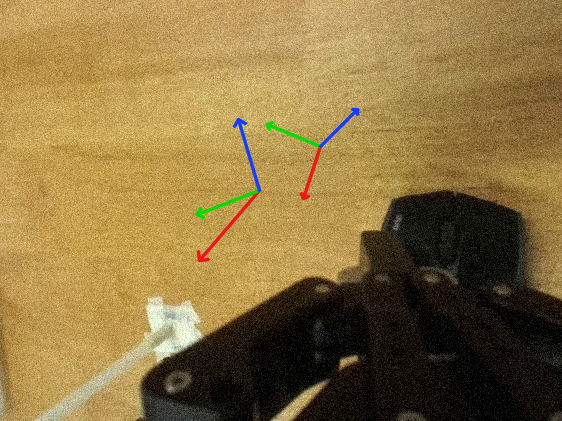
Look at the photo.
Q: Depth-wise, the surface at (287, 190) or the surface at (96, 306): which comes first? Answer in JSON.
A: {"answer": "surface at (287, 190)"}
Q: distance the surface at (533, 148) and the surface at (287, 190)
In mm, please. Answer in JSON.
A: {"answer_mm": 118}
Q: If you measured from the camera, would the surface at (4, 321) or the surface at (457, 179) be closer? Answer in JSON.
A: {"answer": "surface at (457, 179)"}
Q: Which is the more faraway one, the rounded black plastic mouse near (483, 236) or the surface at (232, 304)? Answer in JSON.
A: {"answer": "surface at (232, 304)"}
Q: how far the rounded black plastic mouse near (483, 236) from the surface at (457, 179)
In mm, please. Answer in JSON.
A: {"answer_mm": 29}
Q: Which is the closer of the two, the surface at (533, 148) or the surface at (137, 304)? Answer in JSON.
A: {"answer": "surface at (533, 148)"}
